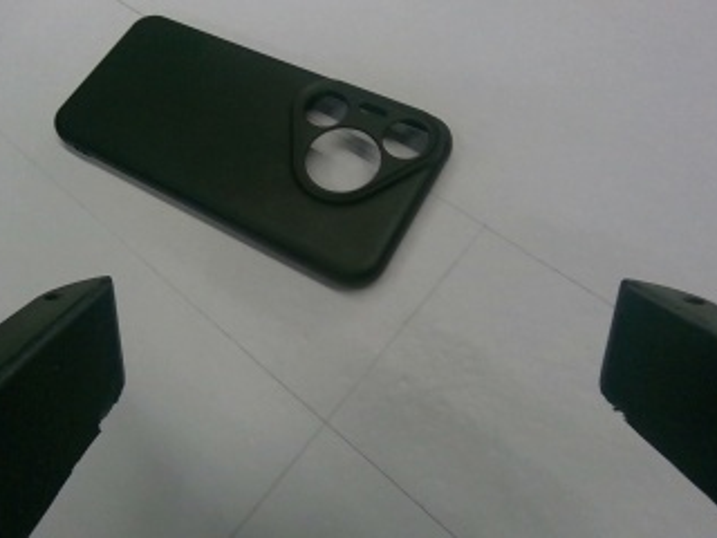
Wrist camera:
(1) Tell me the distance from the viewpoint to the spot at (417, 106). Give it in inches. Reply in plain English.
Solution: That's 8.3 inches.
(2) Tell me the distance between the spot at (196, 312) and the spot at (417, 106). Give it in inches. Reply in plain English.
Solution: Roughly 4.9 inches in a straight line.
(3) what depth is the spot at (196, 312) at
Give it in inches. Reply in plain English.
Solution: It's roughly 7.1 inches from the lens.
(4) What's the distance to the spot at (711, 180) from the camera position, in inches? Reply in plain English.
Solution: 7.5 inches from the camera.
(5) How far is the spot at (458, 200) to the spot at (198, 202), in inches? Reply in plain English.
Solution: Roughly 4.0 inches in a straight line.
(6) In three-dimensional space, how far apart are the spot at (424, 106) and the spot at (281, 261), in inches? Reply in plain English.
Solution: That's roughly 3.6 inches.
